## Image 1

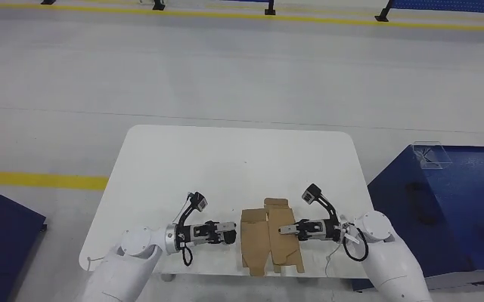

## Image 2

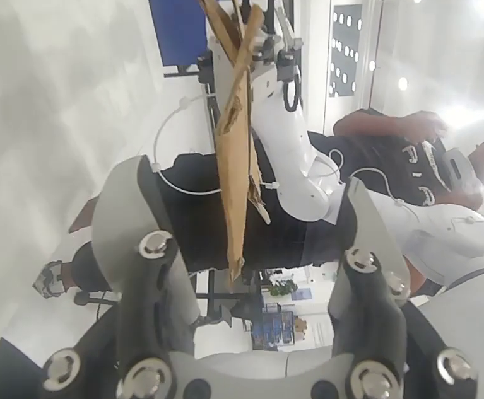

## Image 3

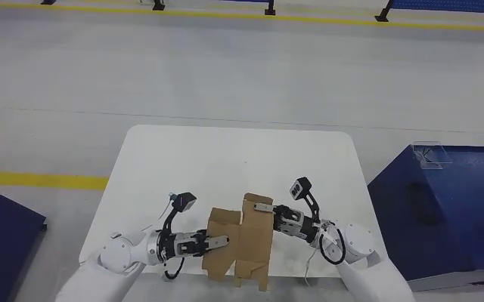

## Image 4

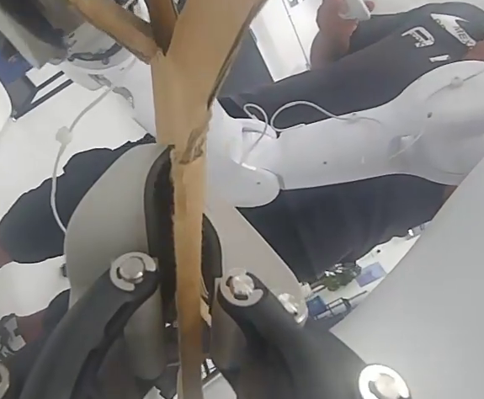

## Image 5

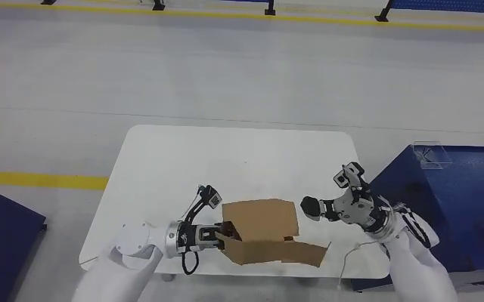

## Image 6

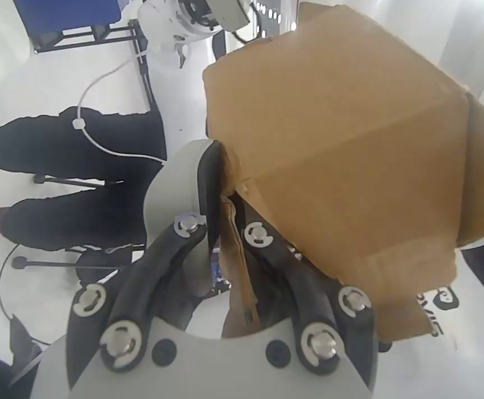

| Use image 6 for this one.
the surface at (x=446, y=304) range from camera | 0.29 m |
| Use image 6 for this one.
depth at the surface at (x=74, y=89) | 1.95 m |
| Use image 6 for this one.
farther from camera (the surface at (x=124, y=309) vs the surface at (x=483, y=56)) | The surface at (x=483, y=56) |
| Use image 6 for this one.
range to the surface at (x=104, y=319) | 0.07 m |
